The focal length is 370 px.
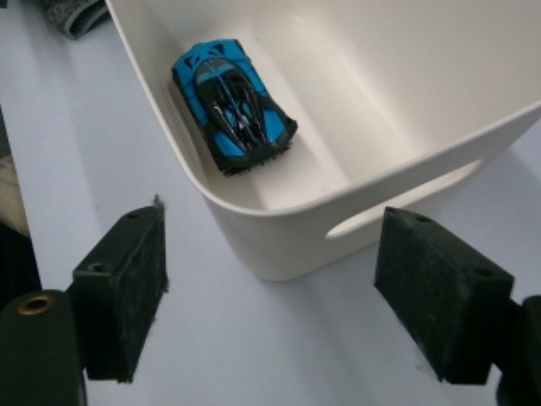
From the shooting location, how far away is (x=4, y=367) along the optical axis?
0.162 feet

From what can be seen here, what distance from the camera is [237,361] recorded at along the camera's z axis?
0.808 ft

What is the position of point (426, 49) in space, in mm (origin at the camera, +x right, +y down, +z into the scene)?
(109, -107, 267)

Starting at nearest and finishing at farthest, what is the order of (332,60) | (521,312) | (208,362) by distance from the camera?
(521,312) → (208,362) → (332,60)

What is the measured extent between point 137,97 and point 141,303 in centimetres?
30.8

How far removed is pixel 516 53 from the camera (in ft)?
0.680

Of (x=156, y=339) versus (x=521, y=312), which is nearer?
(x=521, y=312)

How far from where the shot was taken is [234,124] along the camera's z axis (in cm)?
28.3

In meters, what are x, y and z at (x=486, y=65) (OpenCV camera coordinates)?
(0.126, -0.081, 0.228)

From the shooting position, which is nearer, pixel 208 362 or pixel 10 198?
pixel 208 362

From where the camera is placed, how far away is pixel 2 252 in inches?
14.26

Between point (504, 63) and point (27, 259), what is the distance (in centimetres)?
45.2

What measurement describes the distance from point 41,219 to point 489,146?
319 mm

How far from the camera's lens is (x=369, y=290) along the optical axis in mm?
263

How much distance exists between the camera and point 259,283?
26.7 centimetres

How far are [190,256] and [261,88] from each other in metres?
0.146

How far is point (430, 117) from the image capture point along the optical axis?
0.285m

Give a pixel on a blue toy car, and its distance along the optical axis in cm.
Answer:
(234, 105), 28.6 cm
